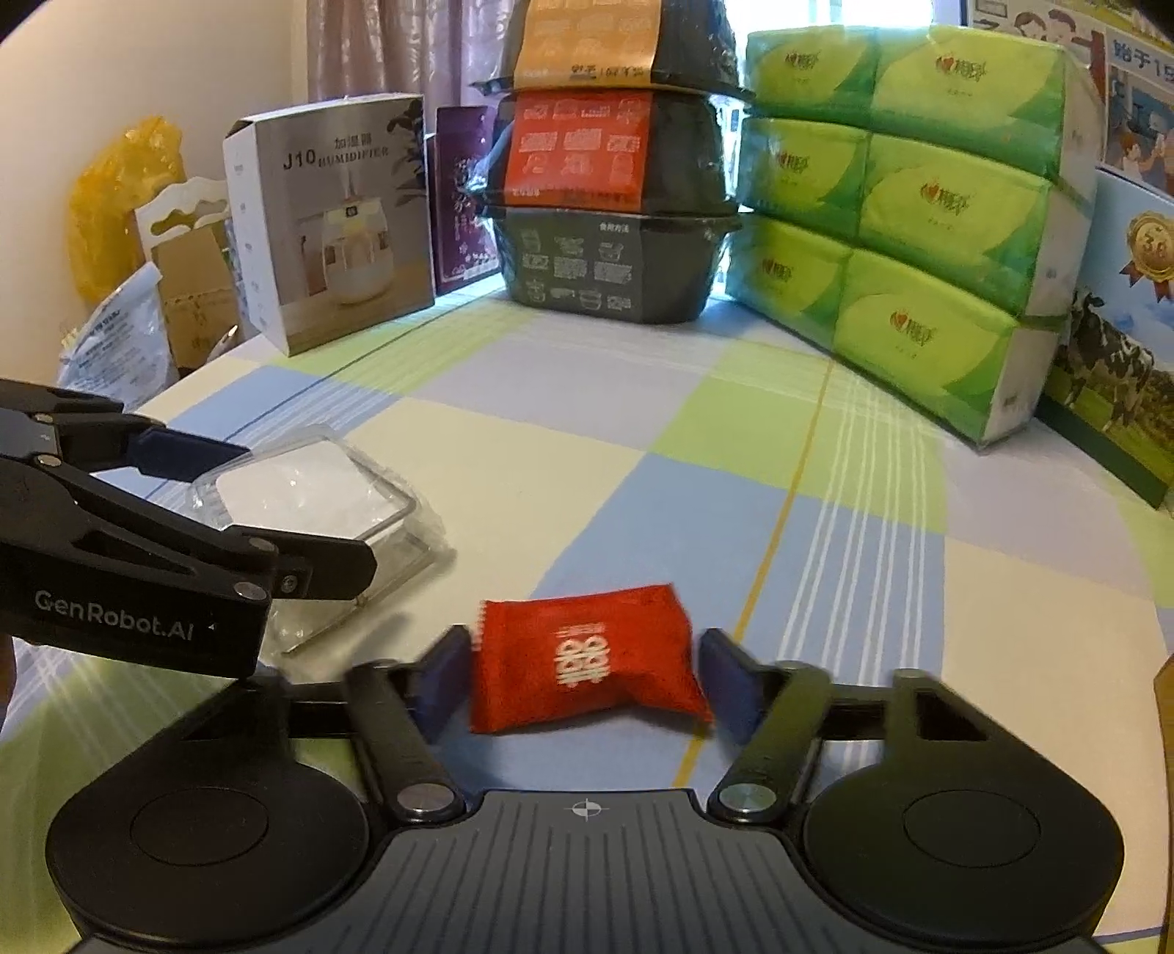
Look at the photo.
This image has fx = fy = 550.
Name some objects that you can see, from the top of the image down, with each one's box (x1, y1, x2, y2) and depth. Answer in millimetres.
green tissue pack: [745, 25, 879, 126], 260 mm
black plastic food container: [465, 90, 738, 216], 316 mm
purple box: [426, 106, 500, 295], 441 mm
green tissue pack: [736, 117, 870, 241], 313 mm
green tissue pack: [858, 135, 1090, 318], 197 mm
black plastic food container: [484, 207, 740, 324], 355 mm
green tissue pack: [726, 214, 852, 350], 361 mm
brown cardboard box: [153, 221, 239, 372], 808 mm
green tissue pack: [833, 251, 1059, 445], 251 mm
red packet: [471, 586, 710, 733], 146 mm

